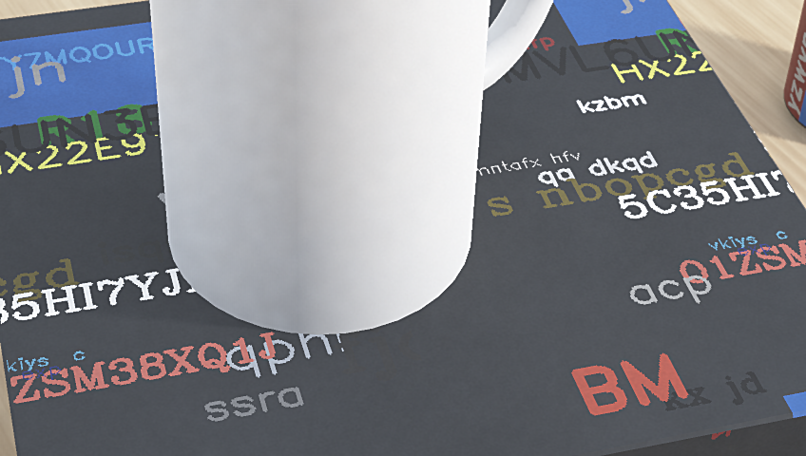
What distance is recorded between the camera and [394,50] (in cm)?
32.8

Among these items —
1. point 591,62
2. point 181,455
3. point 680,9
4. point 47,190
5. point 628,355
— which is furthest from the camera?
point 680,9

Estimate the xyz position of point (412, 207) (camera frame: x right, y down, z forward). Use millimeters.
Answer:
(2, -4, 359)

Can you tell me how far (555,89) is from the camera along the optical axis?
441 millimetres

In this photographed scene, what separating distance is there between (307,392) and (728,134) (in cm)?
13.3

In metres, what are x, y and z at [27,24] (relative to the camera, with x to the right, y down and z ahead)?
(-0.098, -0.053, 0.454)

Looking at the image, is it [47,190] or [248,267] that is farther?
[47,190]

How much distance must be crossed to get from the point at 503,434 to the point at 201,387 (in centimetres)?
6.3

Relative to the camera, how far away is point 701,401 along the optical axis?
36.4cm

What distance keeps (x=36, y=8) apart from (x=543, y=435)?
397 mm

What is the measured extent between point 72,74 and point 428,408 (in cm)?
14.0

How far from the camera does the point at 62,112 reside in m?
0.428

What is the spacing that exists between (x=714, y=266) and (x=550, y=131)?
5.8 cm

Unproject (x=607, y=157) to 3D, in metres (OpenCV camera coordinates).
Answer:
(0.049, -0.017, 0.422)

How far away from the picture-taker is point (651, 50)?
1.492 ft

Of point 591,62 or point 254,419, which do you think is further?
point 591,62

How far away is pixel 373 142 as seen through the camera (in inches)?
13.44

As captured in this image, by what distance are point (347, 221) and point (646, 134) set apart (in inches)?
4.17

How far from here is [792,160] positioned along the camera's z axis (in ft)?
2.083

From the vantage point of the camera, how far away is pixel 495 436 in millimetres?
355

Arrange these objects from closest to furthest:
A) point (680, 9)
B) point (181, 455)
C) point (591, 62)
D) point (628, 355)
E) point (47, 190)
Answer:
point (181, 455)
point (628, 355)
point (47, 190)
point (591, 62)
point (680, 9)

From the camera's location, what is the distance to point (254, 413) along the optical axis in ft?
1.173

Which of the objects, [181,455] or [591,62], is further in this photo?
[591,62]
